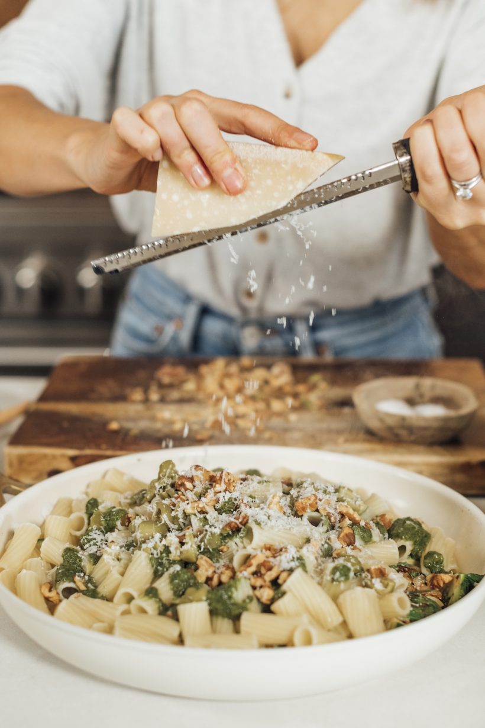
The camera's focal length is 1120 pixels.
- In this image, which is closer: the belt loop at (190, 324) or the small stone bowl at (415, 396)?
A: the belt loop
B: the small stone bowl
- B
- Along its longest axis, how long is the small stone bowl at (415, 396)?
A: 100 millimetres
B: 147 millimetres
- A
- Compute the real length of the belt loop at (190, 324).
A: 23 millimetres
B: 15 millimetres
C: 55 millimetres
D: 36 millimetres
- C
